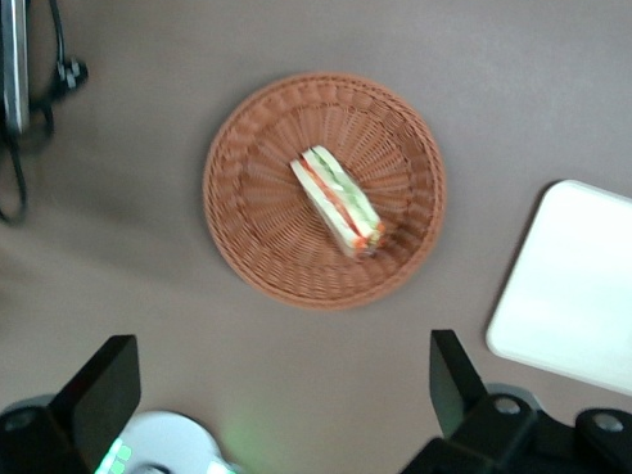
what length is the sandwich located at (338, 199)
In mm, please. Looks like 148 millimeters.
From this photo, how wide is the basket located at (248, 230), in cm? The basket located at (248, 230): about 29.4 centimeters.
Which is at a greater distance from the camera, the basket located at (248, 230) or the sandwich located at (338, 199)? The basket sits farther back.
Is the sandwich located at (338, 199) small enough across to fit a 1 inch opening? no
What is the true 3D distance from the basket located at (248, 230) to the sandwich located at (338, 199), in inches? About 6.0 inches.
